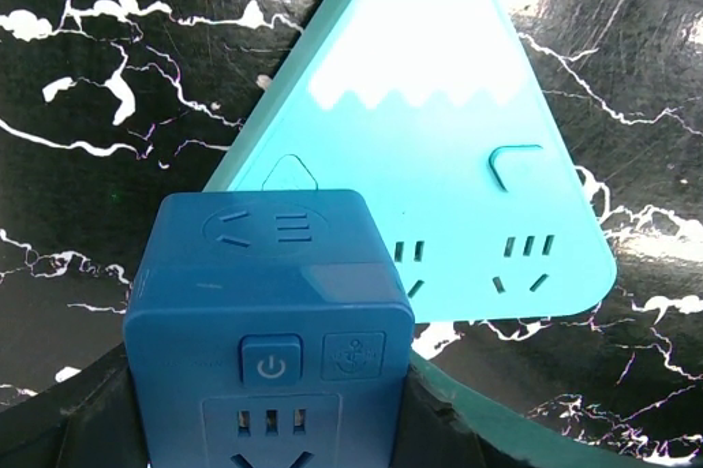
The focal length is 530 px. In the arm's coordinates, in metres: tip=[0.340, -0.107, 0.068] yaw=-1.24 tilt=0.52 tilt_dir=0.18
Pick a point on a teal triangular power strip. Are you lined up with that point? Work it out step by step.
Teal triangular power strip: pixel (442, 130)
Going straight down, the gripper lands at: (273, 352)
Offset right in the picture ≈ 0.047 m
Offset up in the picture ≈ 0.060 m
Picture right, in the arm's axes = (cos(yaw), sin(yaw)) = (cos(-1.24), sin(-1.24)) = (0.325, -0.946)
Picture up, in the arm's axes = (-sin(yaw), cos(yaw)) = (0.946, 0.325)
Move = offset right · picture right + offset up · picture up = 0.047 · (0.325, -0.946) + 0.060 · (0.946, 0.325) = (0.072, -0.025) m
Goal = tip + move = (0.340, -0.107) + (0.072, -0.025) = (0.412, -0.132) m
Length of the move = √(0.072² + (-0.025)²) = 0.076 m
Lined up (within 0.02 m)? 0.076 ≥ 0.02, so no
